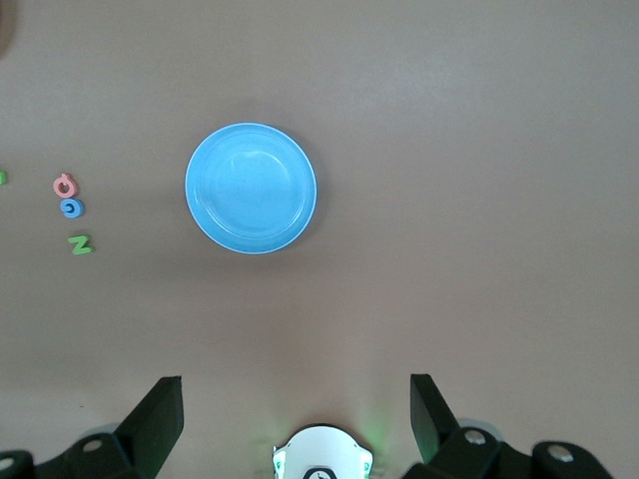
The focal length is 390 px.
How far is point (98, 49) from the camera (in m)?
0.554
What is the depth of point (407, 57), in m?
0.547
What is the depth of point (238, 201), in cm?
60.4
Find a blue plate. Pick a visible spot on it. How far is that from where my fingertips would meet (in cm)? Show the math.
Where the fingertips would meet: at (296, 381), depth ~ 16.4 cm
Blue plate: at (252, 187), depth ~ 59.9 cm
Forward = object depth - fingertip depth = 59.9 - 16.4 = 43.5 cm
Right of the fingertips ~ -9.7 cm
Down from the fingertips ~ -14.3 cm
Straight-line distance = sqrt(forward**2 + right**2 + down**2) = sqrt(43.5**2 + (-9.7)**2 + (-14.3)**2) = 46.8 cm
